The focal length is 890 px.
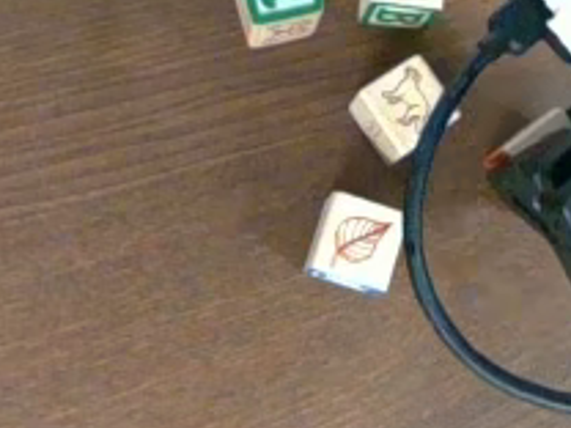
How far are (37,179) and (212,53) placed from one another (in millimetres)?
85

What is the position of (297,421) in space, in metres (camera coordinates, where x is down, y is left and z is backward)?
(0.079, -0.006, -0.358)

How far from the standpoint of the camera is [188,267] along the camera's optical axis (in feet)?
1.184

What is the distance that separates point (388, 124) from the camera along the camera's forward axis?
342 mm

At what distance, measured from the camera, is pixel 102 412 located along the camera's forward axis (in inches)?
13.88

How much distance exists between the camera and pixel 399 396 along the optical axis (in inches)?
14.24

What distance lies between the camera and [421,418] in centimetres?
36.1

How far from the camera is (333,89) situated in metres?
0.373

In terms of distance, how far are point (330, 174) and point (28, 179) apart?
4.64 inches

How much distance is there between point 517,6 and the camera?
25.5 cm

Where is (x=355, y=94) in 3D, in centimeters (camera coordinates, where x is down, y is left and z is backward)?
(-5.1, -3.0, -37.3)

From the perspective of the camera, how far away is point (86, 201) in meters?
0.360

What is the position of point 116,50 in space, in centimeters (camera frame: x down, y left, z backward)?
(-6.7, 6.8, -36.8)

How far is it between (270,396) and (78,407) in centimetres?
7.1

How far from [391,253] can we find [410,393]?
0.208ft

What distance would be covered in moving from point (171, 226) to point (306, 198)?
2.13 inches

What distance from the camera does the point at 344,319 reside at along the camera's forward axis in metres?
0.363

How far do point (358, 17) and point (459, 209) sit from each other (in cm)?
9.3
